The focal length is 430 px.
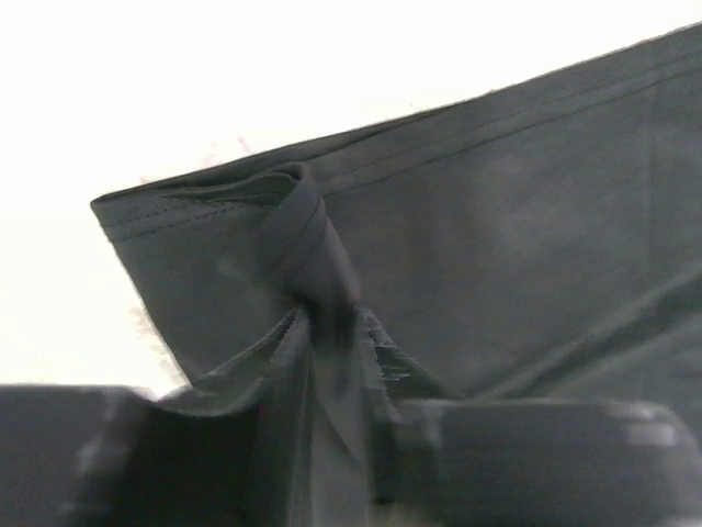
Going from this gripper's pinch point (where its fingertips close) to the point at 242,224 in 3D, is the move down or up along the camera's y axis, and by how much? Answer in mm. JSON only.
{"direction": "up", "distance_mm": 34}

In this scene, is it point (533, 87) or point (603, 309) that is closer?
point (533, 87)

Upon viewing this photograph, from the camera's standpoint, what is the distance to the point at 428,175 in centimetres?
17.8

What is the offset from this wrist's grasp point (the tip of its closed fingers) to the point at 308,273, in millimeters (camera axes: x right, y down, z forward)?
(-10, -15, 19)

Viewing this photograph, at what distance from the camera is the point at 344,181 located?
0.169m

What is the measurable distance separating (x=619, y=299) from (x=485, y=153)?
12.3cm

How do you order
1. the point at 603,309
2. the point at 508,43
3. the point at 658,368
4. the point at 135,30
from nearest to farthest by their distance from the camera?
the point at 135,30 → the point at 508,43 → the point at 603,309 → the point at 658,368

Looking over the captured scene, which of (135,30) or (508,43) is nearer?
(135,30)

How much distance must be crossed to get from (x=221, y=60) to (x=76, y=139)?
0.057m

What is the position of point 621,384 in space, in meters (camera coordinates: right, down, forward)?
(0.170, 0.074, 0.266)

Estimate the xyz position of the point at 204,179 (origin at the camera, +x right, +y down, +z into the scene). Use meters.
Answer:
(-0.054, -0.032, 0.159)

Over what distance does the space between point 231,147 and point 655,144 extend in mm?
187

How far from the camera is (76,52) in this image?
0.446 ft

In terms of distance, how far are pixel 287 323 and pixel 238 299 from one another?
0.151 ft

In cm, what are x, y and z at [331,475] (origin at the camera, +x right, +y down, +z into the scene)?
(-0.9, 10.8, 22.1)

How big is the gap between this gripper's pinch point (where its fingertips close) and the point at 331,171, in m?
0.057

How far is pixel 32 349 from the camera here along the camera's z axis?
0.176 metres

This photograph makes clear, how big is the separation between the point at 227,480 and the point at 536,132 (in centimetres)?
17.3

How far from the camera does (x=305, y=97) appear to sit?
6.12 inches

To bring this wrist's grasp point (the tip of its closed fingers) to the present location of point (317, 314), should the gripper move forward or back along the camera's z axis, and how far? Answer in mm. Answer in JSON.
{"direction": "forward", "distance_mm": 23}

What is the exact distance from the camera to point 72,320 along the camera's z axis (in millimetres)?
174

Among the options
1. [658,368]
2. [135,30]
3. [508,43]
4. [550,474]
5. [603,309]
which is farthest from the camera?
[658,368]

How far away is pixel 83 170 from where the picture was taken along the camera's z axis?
0.151m

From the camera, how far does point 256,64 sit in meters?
0.148

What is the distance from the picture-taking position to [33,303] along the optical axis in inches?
6.61

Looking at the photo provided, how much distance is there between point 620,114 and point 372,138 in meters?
0.111
